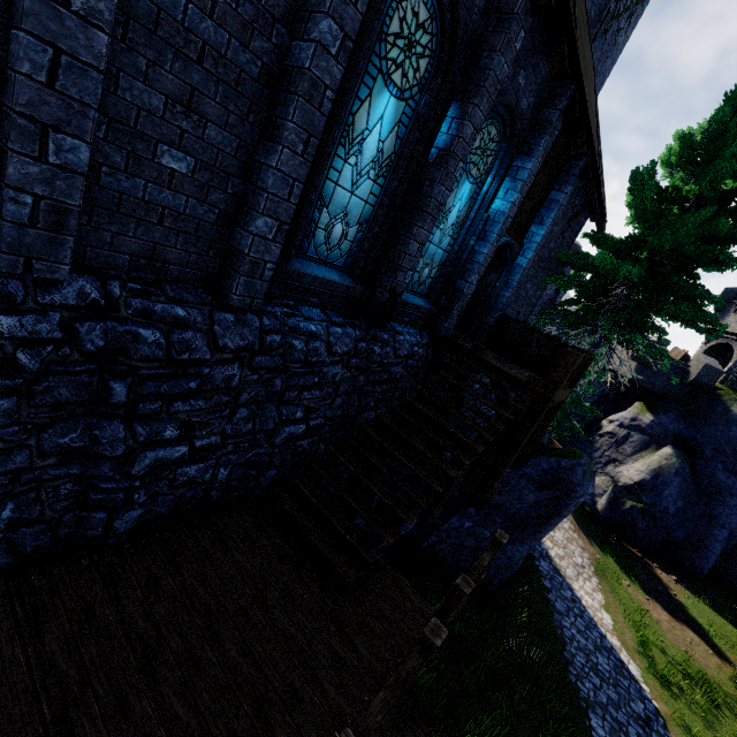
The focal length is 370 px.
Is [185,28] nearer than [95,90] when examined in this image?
No

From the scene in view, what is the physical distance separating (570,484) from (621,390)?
849 inches

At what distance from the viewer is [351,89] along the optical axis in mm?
4562

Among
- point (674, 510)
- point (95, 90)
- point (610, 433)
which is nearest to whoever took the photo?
point (95, 90)

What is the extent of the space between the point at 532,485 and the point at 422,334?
600cm

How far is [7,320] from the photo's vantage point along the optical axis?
2.95m

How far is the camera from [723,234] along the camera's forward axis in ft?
33.5

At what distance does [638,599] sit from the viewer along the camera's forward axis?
17.3 m

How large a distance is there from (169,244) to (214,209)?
2.08 feet

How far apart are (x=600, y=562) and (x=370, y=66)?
2248cm

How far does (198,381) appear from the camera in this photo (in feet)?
14.2

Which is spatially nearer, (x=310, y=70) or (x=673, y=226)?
(x=310, y=70)

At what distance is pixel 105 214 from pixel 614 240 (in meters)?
14.7

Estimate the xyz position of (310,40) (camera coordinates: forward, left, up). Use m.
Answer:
(3.63, 0.57, 3.23)

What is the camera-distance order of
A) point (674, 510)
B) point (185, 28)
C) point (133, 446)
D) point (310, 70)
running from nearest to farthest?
point (185, 28)
point (310, 70)
point (133, 446)
point (674, 510)

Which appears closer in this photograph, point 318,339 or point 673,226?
point 318,339

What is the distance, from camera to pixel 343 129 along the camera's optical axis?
486 cm

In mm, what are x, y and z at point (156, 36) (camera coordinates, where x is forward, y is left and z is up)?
(3076, 1774, 2773)

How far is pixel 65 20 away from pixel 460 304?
26.0ft

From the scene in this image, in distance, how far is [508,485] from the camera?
1120 centimetres

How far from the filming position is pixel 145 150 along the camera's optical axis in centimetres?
342

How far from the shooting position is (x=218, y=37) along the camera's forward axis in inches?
133

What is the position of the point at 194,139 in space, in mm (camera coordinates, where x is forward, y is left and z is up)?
(3650, 1728, 2264)
